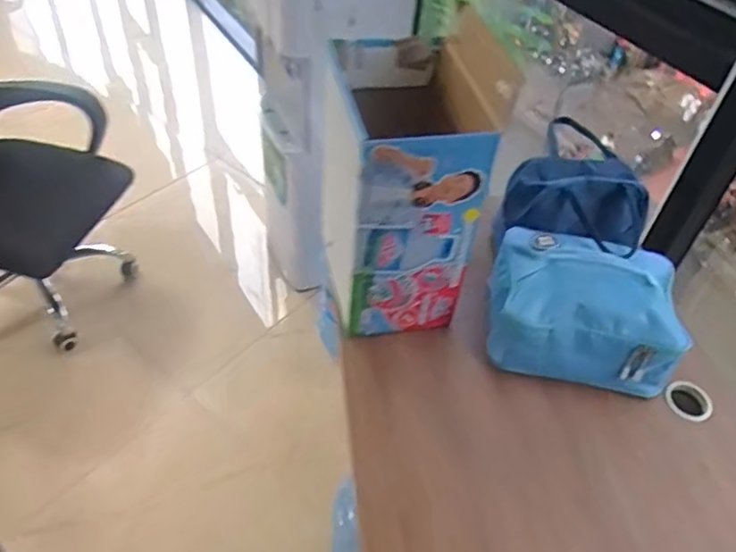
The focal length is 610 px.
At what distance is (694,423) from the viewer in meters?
0.90

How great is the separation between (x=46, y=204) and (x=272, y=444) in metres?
0.83

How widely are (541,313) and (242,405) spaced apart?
1070 mm

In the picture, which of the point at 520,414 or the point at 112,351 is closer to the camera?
the point at 520,414

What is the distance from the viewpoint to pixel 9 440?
1.60 metres

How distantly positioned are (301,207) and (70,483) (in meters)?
0.96

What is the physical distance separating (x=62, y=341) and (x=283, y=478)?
31.57 inches

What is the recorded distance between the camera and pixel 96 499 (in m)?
1.52

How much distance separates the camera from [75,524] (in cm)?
146.9

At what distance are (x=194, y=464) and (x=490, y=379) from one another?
3.189 ft

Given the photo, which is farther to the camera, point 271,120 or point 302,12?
point 271,120

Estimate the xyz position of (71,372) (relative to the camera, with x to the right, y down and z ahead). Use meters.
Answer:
(-0.861, 0.282, 1.760)

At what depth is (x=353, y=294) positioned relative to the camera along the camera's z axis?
0.89m

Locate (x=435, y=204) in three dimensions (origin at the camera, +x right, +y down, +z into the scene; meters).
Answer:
(0.087, -0.093, 0.783)

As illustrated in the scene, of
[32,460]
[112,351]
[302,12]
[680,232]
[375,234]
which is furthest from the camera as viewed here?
[112,351]

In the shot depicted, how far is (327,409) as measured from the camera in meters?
1.66

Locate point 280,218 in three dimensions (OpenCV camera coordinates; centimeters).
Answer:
(-27.5, -18.2, 191.3)

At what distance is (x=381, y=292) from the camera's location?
2.910 feet

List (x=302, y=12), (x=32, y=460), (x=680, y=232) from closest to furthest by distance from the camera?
1. (x=680, y=232)
2. (x=302, y=12)
3. (x=32, y=460)

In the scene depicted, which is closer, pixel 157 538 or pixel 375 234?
pixel 375 234

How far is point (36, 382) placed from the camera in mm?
1828

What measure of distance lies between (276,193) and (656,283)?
118.9 cm

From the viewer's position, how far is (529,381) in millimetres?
938
